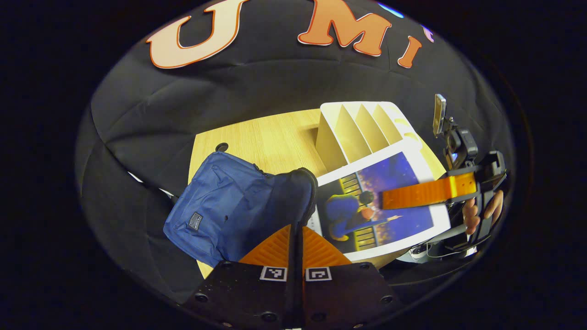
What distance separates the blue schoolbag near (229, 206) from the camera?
Approx. 13 inches.
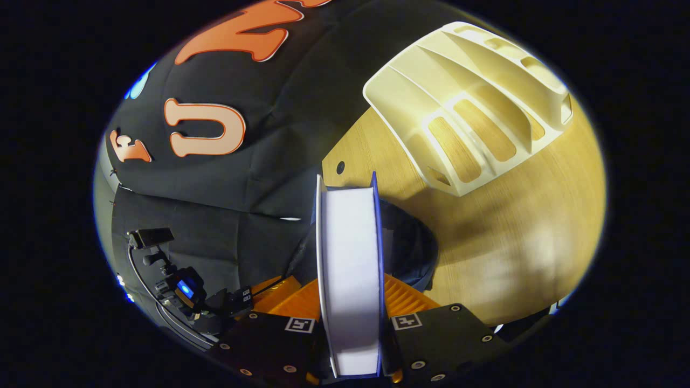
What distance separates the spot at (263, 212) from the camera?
Approx. 31 inches.
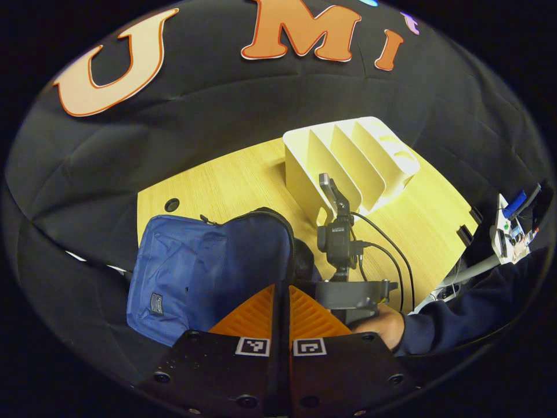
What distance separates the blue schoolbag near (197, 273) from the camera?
Approx. 12 inches.
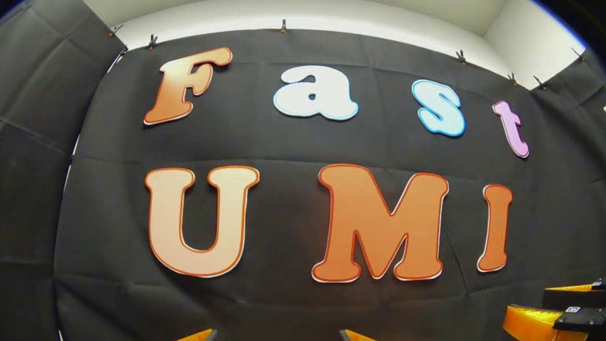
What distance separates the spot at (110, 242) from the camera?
Approx. 21 inches.
